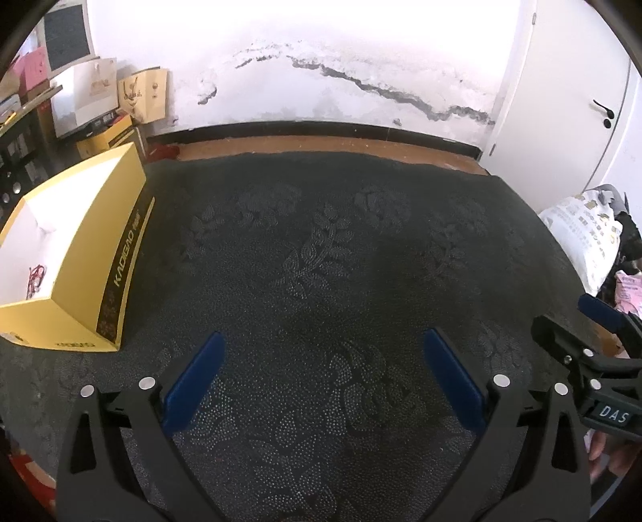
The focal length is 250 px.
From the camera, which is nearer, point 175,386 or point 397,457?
point 175,386

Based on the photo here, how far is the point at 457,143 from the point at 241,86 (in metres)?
1.557

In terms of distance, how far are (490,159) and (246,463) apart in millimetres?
2077

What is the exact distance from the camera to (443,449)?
150 mm

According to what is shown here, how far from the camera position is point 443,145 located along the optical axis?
1.530 metres

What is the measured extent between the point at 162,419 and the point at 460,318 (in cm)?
27.4

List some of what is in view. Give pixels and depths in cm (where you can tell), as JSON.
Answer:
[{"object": "dark flowered cloth", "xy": [341, 260], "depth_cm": 27.2}, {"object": "yellow open box", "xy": [80, 256]}]

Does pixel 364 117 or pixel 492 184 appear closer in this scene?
pixel 492 184

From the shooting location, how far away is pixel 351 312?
0.233 meters

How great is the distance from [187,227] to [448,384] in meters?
0.318

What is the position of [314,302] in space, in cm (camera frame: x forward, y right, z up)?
(23.8, -0.7, -4.1)

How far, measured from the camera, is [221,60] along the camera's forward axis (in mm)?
978

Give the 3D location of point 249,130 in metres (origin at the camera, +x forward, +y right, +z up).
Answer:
(1.372, -0.458, 0.828)

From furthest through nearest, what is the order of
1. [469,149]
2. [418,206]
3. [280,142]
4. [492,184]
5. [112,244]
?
[469,149] → [280,142] → [492,184] → [418,206] → [112,244]

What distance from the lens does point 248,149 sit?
1.288 m

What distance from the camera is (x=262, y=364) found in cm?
19.5

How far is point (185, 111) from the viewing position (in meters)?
1.179

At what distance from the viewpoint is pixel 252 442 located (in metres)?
0.152
